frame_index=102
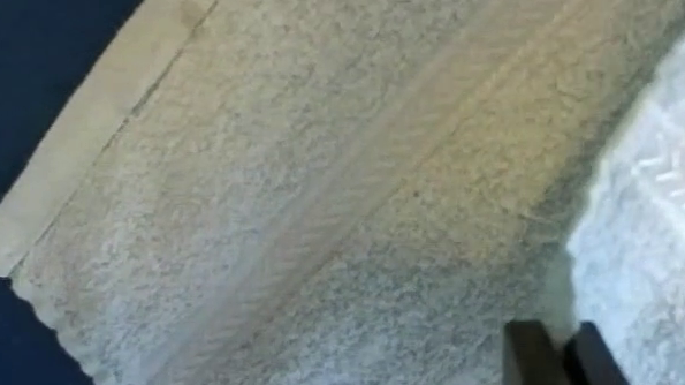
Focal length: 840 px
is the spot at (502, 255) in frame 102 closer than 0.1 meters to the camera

No

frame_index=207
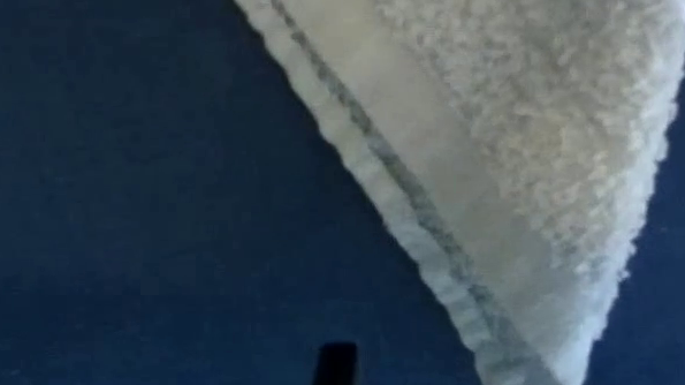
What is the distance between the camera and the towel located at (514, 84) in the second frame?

The estimated depth of the towel located at (514, 84) in the second frame from the camera is 0.167 meters.

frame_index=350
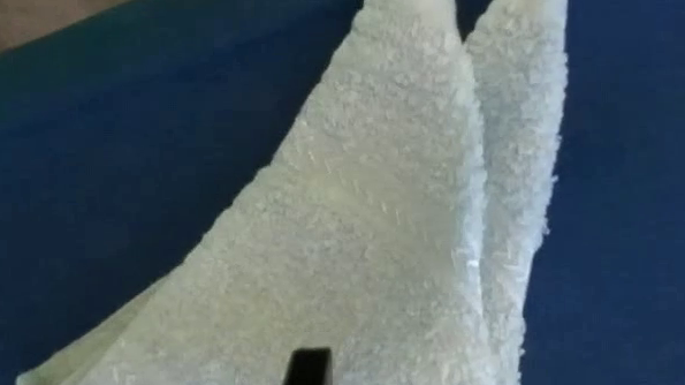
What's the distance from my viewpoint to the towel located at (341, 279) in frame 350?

The towel located at (341, 279) in frame 350 sits 0.256 meters from the camera.

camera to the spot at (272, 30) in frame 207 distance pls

The picture puts the spot at (272, 30) in frame 207 at a depth of 0.173 meters.

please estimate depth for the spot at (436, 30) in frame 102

The spot at (436, 30) in frame 102 is at a depth of 0.210 meters.

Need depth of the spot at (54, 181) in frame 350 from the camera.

The picture puts the spot at (54, 181) in frame 350 at a depth of 0.286 meters.

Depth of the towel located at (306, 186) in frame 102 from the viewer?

Relative to the camera, the towel located at (306, 186) in frame 102 sits at a depth of 0.225 meters.

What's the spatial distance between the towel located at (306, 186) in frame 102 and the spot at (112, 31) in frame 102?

The distance separating the towel located at (306, 186) in frame 102 and the spot at (112, 31) in frame 102 is roughly 0.063 meters.

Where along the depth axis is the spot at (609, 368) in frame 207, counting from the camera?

The spot at (609, 368) in frame 207 is at a depth of 0.191 meters.

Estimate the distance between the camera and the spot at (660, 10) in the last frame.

The spot at (660, 10) in the last frame has a depth from the camera of 0.256 meters.

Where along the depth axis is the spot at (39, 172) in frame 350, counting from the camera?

Seen from the camera, the spot at (39, 172) in frame 350 lies at a depth of 0.287 meters.

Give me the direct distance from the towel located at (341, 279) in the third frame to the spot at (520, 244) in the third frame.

The straight-line distance between the towel located at (341, 279) in the third frame and the spot at (520, 244) in the third frame is 0.056 meters.

